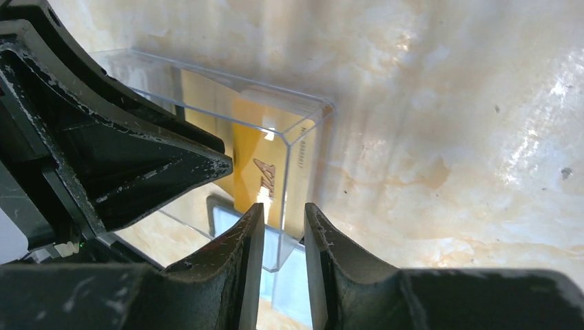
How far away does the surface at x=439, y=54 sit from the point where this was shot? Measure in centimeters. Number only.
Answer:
14.4
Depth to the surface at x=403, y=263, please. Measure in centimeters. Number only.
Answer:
20.9
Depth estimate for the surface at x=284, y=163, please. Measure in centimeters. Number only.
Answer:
17.5
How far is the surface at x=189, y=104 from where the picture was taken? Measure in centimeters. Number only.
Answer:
20.7
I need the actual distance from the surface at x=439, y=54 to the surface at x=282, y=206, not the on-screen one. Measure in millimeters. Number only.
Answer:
124
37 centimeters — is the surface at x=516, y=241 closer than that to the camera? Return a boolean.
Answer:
true
